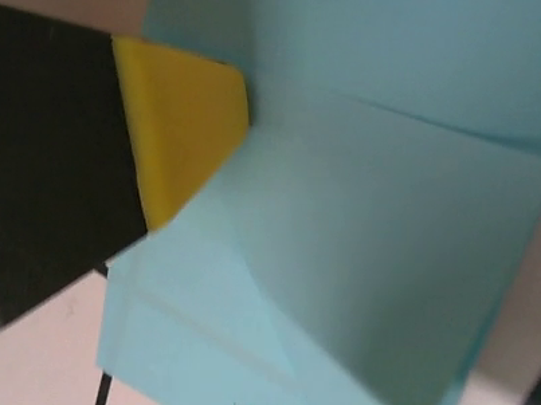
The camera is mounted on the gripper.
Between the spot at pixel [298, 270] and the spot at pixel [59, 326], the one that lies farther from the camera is the spot at pixel [59, 326].
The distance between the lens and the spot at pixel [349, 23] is 11.3 cm.
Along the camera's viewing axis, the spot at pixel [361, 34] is 11.2 cm out.
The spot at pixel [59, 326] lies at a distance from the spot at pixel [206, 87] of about 10.3 cm.
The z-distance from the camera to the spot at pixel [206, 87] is 10.6 cm.
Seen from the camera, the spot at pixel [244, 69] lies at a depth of 12.5 cm.
